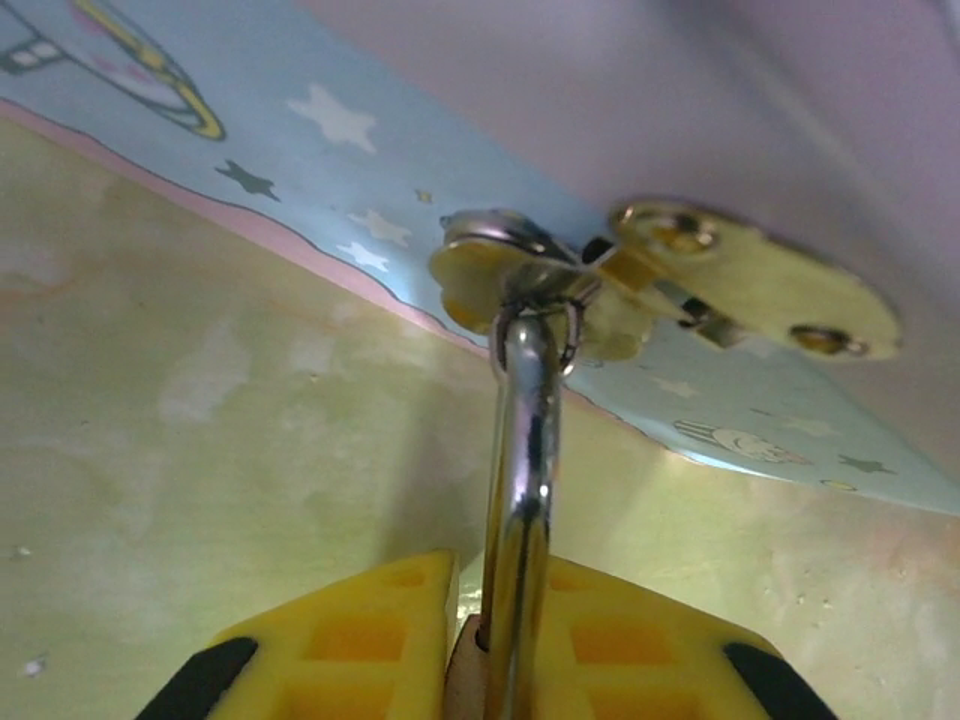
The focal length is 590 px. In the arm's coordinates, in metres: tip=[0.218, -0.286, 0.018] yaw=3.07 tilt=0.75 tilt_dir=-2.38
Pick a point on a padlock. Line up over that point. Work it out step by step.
Padlock: pixel (518, 452)
Where the gripper would land: (470, 536)
Gap right in the picture ~ -0.019 m, ignoring height (the point only appears right of the landing spot because of the viewpoint)
Gap up in the picture ~ 0.021 m
Picture right, in the arm's axes = (cos(yaw), sin(yaw)) = (cos(3.07), sin(3.07)) = (-0.997, 0.072)
Picture up, in the arm's axes = (-sin(yaw), cos(yaw)) = (-0.072, -0.997)
Move = gap right * picture right + gap up * picture up = -0.019 * (-0.997, 0.072) + 0.021 * (-0.072, -0.997) = (0.017, -0.022) m
New position = tip + move = (0.218, -0.286) + (0.017, -0.022) = (0.235, -0.308) m
Distance to move = sqrt(0.017**2 + (-0.022)**2) = 0.028 m
Lined up to begin with (within 0.02 m)? 0.028 >= 0.02, so no
